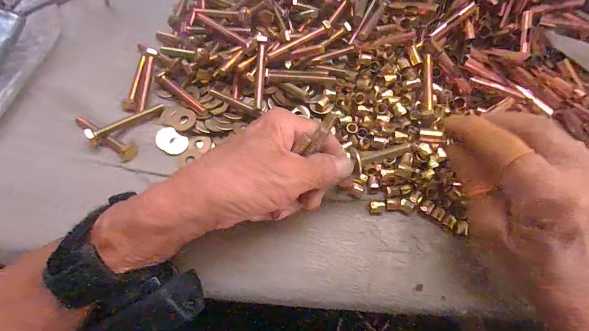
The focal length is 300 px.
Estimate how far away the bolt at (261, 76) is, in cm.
25.8
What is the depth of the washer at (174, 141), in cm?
25.8
